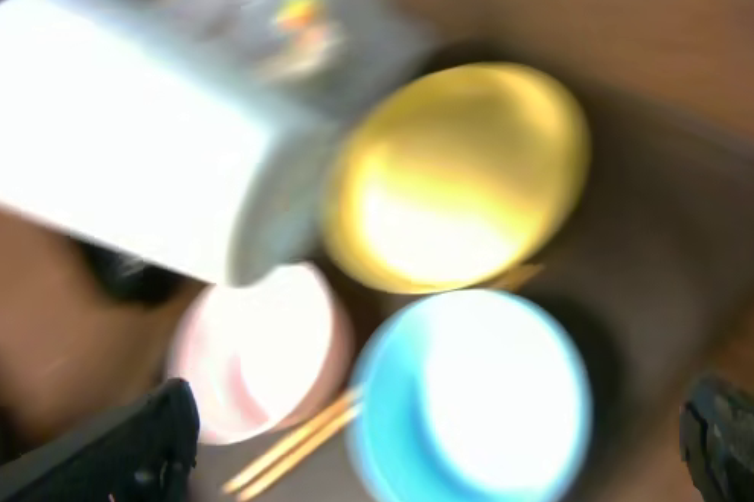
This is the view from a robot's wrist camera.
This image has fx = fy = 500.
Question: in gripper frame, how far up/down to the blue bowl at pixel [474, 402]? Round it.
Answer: The up/down offset of the blue bowl at pixel [474, 402] from the tool axis, in the gripper's own frame, is 14 centimetres down.

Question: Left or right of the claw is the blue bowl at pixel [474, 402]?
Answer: The blue bowl at pixel [474, 402] lies to the gripper's right.

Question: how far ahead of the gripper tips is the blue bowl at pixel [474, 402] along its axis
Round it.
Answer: The gripper's remaining advance to be level with the blue bowl at pixel [474, 402] is 15 centimetres.

